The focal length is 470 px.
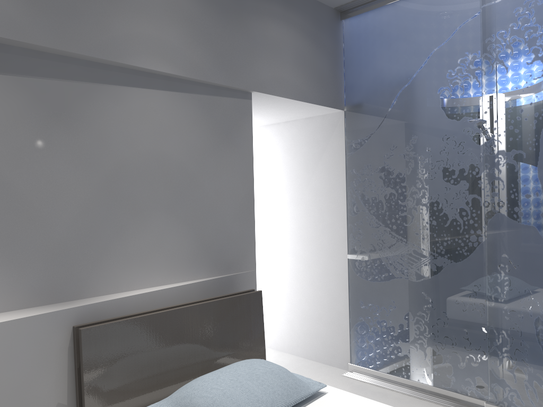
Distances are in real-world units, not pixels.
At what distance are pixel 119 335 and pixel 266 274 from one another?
228 cm

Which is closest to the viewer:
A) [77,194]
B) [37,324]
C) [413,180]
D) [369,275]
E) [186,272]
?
[37,324]

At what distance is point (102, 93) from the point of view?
2.23 meters

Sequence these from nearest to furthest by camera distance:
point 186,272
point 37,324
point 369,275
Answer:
point 37,324, point 186,272, point 369,275

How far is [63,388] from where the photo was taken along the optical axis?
6.38ft

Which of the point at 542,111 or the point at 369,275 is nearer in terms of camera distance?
the point at 542,111

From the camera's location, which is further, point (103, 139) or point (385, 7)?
point (385, 7)

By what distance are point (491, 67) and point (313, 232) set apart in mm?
1767

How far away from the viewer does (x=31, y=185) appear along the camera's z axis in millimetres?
1998

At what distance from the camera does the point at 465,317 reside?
295cm

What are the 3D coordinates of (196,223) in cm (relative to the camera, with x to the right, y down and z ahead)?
(-42, 11, 260)

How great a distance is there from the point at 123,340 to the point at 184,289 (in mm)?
477

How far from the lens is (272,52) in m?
3.01

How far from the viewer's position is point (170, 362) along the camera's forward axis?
86.7 inches

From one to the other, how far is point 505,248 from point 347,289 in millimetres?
1231

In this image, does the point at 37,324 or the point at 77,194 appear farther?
the point at 77,194

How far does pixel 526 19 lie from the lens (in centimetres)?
264

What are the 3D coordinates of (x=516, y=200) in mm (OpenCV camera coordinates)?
(1407, -20, 2698)

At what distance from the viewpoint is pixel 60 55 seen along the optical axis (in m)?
2.09

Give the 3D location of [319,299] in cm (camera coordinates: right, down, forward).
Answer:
(39, 77, 380)

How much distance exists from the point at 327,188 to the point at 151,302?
186 centimetres

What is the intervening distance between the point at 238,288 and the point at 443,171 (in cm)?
150

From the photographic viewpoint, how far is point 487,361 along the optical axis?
2.86 meters
